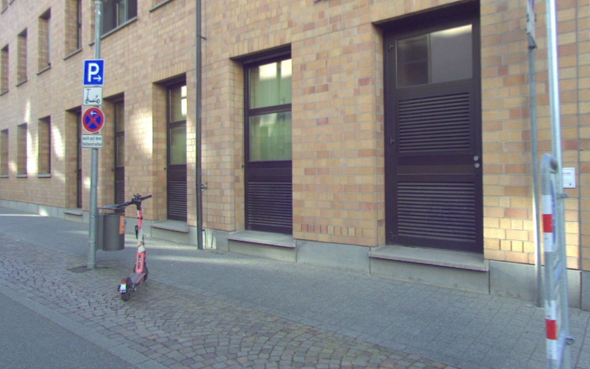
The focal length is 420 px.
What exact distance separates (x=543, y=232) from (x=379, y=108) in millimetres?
2640

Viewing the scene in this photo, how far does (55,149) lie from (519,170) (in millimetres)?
14804

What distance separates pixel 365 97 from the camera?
5.99 meters

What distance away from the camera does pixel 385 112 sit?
20.3 feet

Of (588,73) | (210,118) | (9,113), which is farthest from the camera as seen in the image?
(9,113)

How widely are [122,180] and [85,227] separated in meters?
2.03

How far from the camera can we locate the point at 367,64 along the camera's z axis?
593 centimetres

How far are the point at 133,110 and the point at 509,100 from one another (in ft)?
28.5

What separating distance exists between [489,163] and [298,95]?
3051mm

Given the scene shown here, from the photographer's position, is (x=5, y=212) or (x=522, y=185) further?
(x=5, y=212)

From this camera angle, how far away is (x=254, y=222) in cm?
794

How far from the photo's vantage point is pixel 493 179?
4.90 metres

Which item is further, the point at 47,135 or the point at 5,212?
the point at 5,212

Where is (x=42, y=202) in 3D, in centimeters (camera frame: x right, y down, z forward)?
(-916, 62, 1589)

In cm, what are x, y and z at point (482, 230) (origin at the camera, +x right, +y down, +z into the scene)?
(243, 58, 540)

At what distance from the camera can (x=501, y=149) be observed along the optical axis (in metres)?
4.86

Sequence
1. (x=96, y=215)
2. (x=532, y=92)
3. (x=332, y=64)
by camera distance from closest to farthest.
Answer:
(x=532, y=92), (x=332, y=64), (x=96, y=215)

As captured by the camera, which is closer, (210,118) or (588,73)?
(588,73)

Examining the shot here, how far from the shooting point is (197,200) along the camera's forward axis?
28.3 feet

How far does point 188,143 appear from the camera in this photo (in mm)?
9867

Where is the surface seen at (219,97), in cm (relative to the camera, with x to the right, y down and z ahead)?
(-140, -160, 796)

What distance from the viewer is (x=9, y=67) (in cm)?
2075

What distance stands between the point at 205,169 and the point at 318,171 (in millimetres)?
2786
